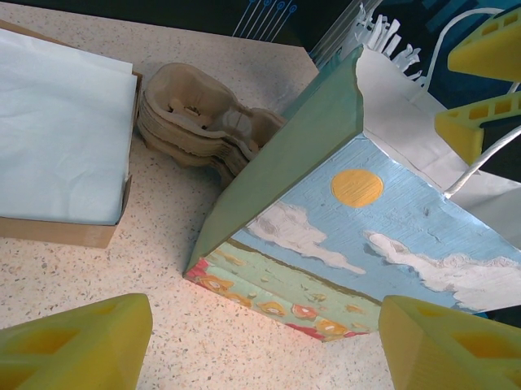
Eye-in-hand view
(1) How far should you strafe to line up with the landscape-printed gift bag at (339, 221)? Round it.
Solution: Maybe 2 in to the right.
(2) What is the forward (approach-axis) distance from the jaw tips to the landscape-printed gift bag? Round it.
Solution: It's 5 in.
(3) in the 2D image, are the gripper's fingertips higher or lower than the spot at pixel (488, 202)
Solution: In the 2D image, the gripper's fingertips appear lower than the spot at pixel (488, 202).
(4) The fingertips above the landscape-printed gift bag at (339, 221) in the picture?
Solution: No.
